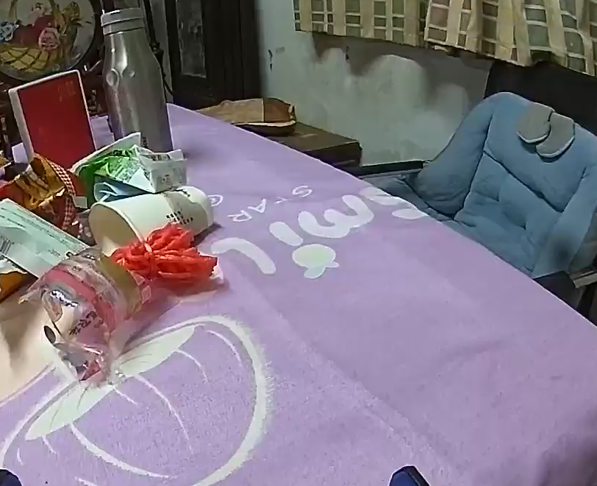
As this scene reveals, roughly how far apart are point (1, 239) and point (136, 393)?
0.166m

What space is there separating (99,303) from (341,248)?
0.183 m

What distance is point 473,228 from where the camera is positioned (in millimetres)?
925

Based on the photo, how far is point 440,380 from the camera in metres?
0.221

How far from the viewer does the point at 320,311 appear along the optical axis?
27.9cm

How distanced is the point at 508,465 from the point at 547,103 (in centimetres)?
78.8

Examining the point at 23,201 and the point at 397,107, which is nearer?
the point at 23,201

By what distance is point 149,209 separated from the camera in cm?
33.2

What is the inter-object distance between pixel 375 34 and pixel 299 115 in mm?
616

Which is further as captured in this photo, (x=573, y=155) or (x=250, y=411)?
(x=573, y=155)

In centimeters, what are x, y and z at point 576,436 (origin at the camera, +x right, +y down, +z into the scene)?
(14.8, 8.5, 18.6)

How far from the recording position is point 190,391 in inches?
8.70

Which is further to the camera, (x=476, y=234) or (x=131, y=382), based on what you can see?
(x=476, y=234)

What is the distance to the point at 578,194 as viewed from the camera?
2.087 ft

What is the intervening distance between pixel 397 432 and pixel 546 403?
0.087 meters

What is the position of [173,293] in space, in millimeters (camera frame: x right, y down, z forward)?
(-85, 34, 301)

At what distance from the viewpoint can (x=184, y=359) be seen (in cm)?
24.3

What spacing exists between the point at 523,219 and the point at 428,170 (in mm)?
251

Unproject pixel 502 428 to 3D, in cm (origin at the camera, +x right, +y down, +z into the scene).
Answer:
(10.2, 8.1, 19.0)

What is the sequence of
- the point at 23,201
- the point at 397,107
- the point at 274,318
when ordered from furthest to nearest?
the point at 397,107 → the point at 23,201 → the point at 274,318

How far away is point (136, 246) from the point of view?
280mm

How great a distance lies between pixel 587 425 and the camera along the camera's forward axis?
0.192 m

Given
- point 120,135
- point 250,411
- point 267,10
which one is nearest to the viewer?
point 250,411
